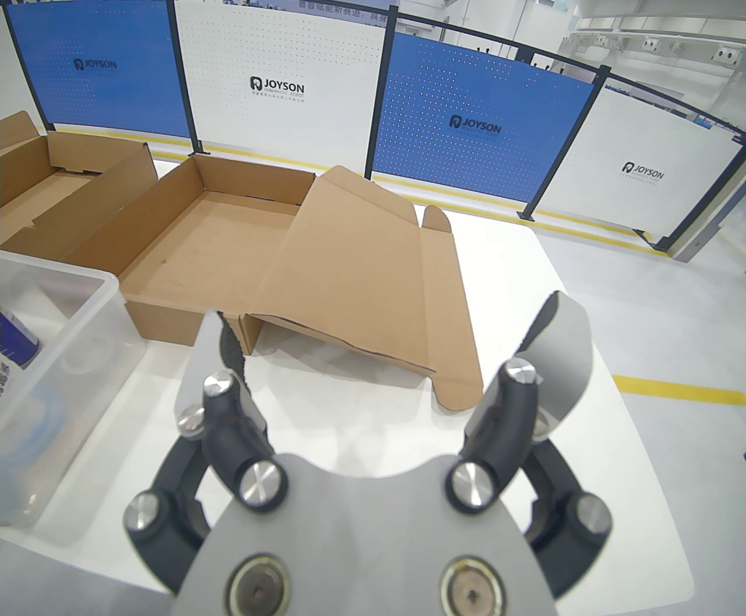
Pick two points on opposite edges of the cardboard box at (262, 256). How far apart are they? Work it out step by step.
True span ~ 48.2 cm
Edges: (108, 220), (466, 304)
Span in the image = sqrt((466 - 108)**2 + (304 - 220)**2) = 368 px
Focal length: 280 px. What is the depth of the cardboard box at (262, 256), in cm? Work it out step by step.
Depth = focal length * true span / span in the image = 280 * 48.2 / 368 = 36.7 cm
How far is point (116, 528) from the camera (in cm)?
18.5
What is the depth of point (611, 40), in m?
2.025
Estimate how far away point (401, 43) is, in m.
1.747
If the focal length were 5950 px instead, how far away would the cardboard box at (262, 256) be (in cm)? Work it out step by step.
Depth = focal length * true span / span in the image = 5950 * 48.2 / 368 = 779.3 cm
